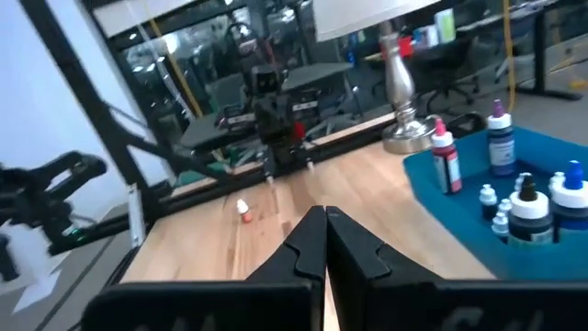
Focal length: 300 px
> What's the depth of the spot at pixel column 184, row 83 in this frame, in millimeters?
3739mm
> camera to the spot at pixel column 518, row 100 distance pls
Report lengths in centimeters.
279.6cm
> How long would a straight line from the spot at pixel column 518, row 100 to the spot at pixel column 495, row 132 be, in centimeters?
301.0cm
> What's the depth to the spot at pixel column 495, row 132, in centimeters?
44.5cm
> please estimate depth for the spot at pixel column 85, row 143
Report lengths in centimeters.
284.3cm
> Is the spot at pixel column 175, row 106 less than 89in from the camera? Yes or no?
no
